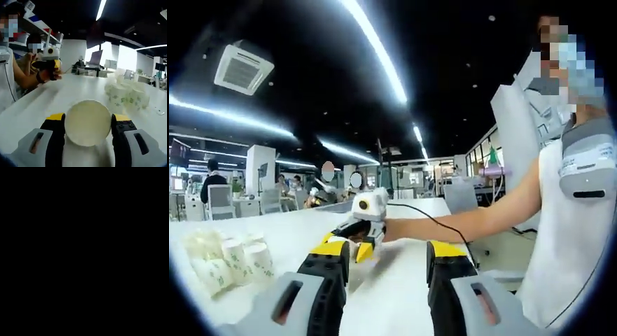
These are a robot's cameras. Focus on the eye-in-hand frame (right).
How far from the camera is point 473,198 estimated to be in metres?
1.710

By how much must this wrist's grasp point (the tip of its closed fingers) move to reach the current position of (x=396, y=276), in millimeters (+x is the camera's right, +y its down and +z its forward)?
(15, 163, 138)

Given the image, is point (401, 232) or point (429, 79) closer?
point (401, 232)

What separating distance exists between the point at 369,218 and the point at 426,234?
0.554 feet

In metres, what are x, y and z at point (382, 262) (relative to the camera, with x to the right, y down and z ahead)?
(-0.022, 0.220, 0.331)

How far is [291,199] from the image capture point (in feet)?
9.271

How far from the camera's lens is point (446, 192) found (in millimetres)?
1871

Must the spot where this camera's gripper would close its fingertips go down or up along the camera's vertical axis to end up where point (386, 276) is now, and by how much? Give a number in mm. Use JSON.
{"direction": "down", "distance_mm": 164}

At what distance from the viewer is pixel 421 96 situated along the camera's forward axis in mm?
2781

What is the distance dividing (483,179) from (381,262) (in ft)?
10.139

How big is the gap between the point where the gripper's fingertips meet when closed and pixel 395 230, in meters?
0.285

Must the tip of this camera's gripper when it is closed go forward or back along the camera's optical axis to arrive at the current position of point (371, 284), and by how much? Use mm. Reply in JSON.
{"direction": "forward", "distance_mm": 107}

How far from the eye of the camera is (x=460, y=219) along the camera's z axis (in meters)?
0.372

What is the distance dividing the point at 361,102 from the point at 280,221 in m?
2.919

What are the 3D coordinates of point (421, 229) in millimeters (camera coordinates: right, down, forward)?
(86, 152, 393)

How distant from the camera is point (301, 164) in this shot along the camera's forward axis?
214.15 inches

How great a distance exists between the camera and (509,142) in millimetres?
2021

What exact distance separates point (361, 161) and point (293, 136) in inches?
106.74

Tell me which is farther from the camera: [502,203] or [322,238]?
[322,238]

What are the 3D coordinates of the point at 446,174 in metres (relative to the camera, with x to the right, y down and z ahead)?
(2.047, -0.053, 5.197)

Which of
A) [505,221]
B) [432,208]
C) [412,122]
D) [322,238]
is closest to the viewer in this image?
[505,221]

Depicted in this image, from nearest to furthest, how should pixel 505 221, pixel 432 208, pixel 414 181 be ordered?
pixel 505 221 < pixel 432 208 < pixel 414 181

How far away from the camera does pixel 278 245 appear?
34.7cm

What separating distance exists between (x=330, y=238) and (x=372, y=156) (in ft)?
17.496

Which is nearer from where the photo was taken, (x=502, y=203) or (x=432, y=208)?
(x=502, y=203)

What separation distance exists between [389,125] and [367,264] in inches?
161.00

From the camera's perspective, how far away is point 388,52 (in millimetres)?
1556
